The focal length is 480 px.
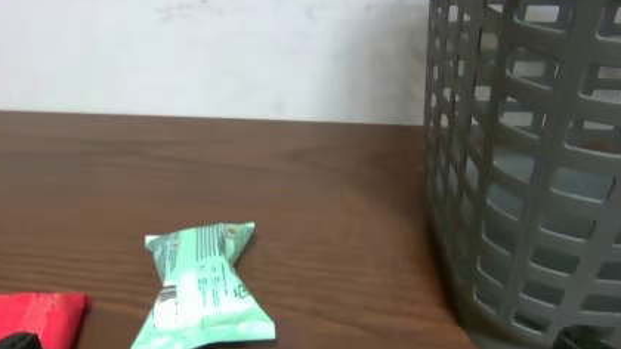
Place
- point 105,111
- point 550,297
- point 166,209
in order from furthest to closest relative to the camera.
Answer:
point 105,111
point 166,209
point 550,297

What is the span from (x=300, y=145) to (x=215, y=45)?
0.168 meters

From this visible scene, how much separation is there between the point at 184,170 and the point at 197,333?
0.260 m

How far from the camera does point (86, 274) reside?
0.363 m

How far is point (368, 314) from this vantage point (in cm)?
34.2

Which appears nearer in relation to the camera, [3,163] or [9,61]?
[3,163]

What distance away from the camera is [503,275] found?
0.293 m

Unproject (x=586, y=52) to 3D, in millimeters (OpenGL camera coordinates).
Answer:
(103, 46, -189)

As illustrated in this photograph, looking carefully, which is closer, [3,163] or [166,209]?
[166,209]

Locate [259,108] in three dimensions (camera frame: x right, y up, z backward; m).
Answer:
(-0.069, 0.087, -0.639)

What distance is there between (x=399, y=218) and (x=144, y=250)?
23.1cm

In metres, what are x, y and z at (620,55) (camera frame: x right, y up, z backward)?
(0.112, 0.043, -0.185)

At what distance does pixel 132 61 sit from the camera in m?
0.613

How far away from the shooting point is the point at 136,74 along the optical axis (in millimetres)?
622

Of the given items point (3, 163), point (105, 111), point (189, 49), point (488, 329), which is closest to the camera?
point (488, 329)

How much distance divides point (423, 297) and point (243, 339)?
141mm

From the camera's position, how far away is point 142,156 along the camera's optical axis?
0.544m

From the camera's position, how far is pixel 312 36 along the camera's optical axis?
23.20 inches

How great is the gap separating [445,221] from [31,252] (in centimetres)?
33.5

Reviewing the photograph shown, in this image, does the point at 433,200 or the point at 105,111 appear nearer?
the point at 433,200

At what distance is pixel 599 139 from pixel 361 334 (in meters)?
0.185

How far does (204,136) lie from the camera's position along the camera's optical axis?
0.593 metres

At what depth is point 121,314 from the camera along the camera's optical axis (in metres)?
0.329
